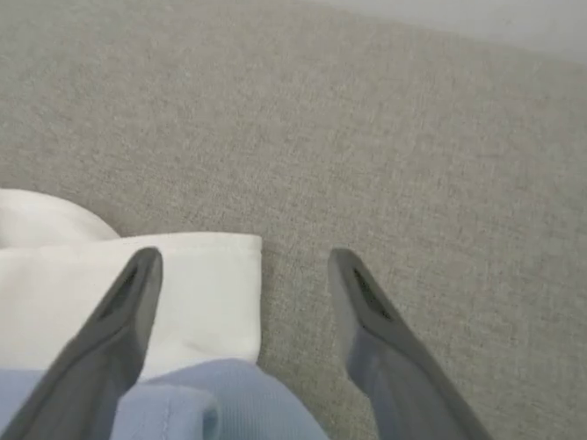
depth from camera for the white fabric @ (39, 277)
Around 16.4 cm
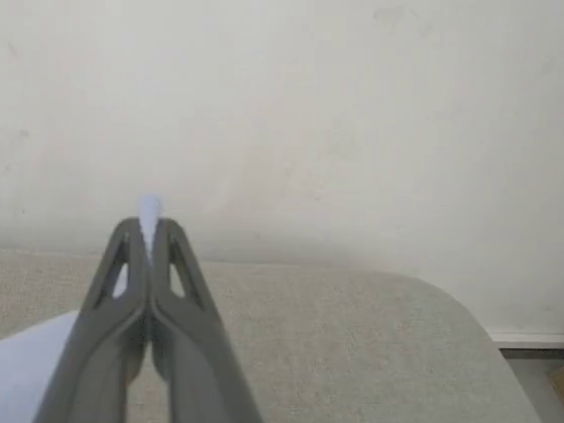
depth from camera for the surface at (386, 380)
Around 44.5 cm
